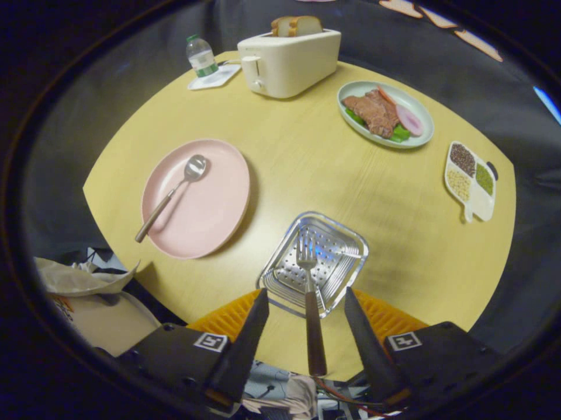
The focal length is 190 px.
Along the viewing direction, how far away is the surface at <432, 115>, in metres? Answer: 0.284 metres
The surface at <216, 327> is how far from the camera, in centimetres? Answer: 8.5 centimetres
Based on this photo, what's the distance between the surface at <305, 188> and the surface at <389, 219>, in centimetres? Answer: 13.8 centimetres
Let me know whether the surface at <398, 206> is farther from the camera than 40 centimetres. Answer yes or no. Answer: No
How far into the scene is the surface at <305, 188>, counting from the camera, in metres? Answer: 0.283 metres
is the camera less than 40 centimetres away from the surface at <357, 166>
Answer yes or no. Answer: Yes
